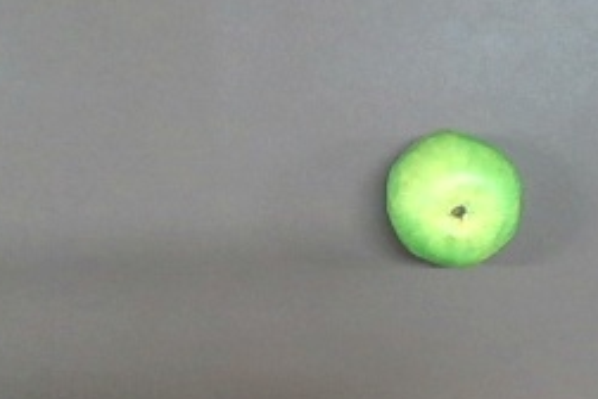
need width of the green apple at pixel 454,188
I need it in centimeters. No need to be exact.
7
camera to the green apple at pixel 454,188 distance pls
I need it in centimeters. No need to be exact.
50
